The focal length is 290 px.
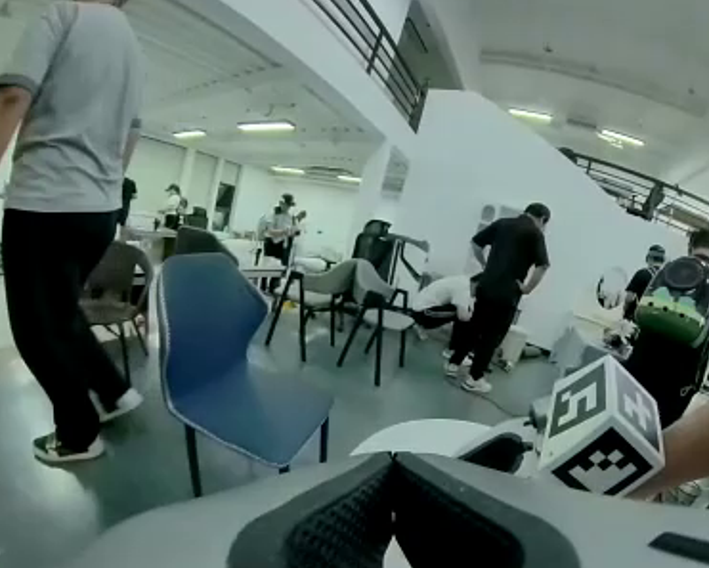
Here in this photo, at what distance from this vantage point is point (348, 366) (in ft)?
7.929

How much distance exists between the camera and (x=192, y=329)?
816 millimetres

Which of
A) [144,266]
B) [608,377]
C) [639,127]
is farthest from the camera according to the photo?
[639,127]

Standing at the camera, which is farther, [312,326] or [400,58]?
[400,58]

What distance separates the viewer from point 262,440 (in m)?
0.726

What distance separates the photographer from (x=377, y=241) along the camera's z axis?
3117 mm

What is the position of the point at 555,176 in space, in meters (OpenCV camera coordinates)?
(3.237, -1.859, 3.978)

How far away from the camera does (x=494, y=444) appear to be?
25.0cm

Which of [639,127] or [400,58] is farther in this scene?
[639,127]

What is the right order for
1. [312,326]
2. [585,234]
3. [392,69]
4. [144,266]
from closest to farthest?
1. [144,266]
2. [312,326]
3. [585,234]
4. [392,69]

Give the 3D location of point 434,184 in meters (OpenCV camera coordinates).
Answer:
(1.384, -1.787, 4.882)

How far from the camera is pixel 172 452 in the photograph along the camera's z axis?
1.157 metres

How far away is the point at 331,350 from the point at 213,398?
6.029 feet

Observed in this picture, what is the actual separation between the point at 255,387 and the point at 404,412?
1.297 meters

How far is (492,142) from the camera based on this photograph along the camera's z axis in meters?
4.404

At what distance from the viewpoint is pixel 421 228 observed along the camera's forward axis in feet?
16.376

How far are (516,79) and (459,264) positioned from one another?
5992 millimetres

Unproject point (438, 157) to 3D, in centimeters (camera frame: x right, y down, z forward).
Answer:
(144.9, -228.6, 484.4)

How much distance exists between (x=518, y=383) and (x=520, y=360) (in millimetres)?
1050

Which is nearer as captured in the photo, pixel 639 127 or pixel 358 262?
pixel 358 262

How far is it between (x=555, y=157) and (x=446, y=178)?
1.905m

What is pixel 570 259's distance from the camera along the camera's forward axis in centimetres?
393.9

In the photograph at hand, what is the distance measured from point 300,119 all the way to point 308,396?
5.327 m
